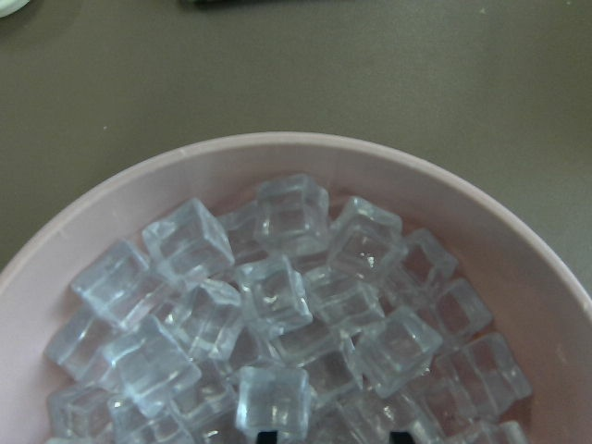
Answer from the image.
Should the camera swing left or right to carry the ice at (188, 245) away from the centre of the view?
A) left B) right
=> B
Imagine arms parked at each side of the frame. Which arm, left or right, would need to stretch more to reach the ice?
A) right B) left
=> A
